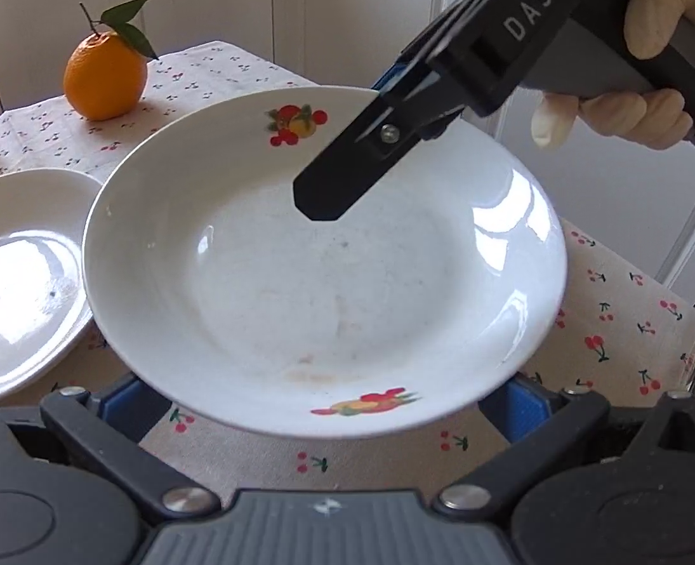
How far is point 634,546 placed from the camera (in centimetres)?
4.6

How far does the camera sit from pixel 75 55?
13.00 inches

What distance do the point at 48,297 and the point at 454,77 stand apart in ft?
0.792

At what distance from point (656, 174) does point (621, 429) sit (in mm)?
751

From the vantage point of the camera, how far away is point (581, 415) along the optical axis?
83 mm

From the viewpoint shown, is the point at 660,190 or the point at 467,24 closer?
the point at 467,24

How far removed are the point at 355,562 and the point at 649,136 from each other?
19.6 centimetres

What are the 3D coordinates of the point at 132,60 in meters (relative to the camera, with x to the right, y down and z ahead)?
(-0.189, -0.194, 0.354)

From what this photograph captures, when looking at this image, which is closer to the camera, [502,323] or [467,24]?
[467,24]

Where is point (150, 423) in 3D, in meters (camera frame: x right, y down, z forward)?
(-0.053, 0.039, 0.117)

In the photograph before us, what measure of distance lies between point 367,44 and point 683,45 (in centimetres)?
93.8

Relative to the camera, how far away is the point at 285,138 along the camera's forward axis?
219mm

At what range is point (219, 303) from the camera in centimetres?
16.4

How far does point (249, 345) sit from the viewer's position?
155mm

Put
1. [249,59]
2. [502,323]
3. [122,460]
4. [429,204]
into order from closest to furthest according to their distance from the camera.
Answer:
[122,460], [502,323], [429,204], [249,59]

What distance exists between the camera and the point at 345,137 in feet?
0.432

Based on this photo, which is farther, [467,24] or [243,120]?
[243,120]

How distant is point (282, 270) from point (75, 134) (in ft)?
1.012

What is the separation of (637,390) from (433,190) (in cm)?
15.0

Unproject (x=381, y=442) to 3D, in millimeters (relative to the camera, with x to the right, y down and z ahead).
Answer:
(15, 68, 193)

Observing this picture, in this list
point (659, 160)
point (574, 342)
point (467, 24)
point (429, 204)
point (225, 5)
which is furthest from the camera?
point (225, 5)

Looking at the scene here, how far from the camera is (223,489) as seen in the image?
0.170 m

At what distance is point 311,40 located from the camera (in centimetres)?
109.9
